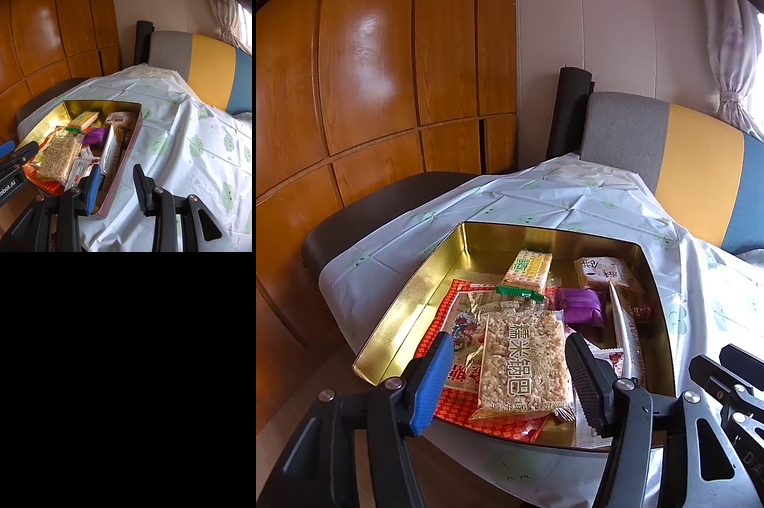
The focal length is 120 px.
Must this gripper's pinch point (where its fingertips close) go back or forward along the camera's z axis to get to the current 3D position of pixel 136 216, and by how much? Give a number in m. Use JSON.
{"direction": "forward", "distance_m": 0.025}

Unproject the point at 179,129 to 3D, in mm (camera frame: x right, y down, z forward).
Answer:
(142, 8, 291)

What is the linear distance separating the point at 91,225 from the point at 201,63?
1.066 metres

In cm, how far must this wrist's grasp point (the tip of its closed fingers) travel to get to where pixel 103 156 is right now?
8.5

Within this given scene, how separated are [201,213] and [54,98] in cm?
67.2

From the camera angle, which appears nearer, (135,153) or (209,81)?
(135,153)

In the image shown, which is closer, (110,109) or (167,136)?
(167,136)

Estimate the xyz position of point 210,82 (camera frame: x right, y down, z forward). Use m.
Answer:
(0.651, -0.349, 0.706)

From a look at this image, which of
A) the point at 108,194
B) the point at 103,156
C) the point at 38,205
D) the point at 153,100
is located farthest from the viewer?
the point at 153,100

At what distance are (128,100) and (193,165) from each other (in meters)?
0.305

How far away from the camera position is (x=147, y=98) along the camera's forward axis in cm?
43.0

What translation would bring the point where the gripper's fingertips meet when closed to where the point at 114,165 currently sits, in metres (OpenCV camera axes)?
(-0.012, 0.023, 0.078)

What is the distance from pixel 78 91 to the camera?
0.552 meters

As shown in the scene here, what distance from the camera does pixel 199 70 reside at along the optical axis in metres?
0.724

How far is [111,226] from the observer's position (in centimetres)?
13.8

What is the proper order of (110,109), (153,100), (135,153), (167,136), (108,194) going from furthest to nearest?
(153,100) → (110,109) → (167,136) → (135,153) → (108,194)

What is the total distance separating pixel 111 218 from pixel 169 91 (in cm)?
49.7

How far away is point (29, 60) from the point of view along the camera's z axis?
1.755 ft

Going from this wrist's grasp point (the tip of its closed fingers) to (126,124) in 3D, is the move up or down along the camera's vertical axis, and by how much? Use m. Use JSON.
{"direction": "up", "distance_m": 0.049}

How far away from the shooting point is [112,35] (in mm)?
1103

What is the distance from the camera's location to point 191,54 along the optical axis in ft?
2.324

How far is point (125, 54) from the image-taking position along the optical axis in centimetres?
130.9

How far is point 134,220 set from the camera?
146mm

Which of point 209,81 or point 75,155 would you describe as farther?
point 209,81

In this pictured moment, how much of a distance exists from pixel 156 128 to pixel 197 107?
19.5 cm

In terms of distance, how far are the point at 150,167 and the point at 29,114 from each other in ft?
1.998

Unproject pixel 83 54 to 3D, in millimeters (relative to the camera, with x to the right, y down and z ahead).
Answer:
(-375, -683, 917)
